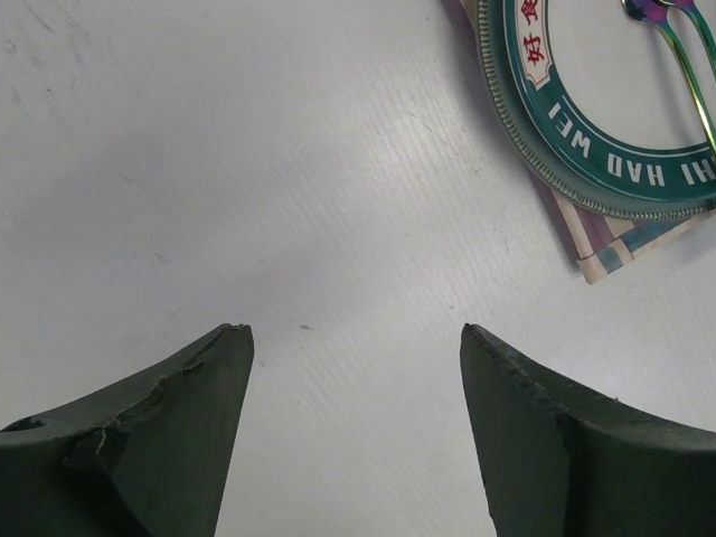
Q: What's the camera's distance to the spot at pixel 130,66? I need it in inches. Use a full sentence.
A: The photo places the spot at pixel 130,66 at a depth of 9.5 in.
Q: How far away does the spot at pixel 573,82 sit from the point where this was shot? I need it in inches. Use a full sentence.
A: Measured from the camera, the spot at pixel 573,82 is 9.7 in away.
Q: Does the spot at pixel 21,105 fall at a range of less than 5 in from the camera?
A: Nope
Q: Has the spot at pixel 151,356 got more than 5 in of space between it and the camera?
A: Yep
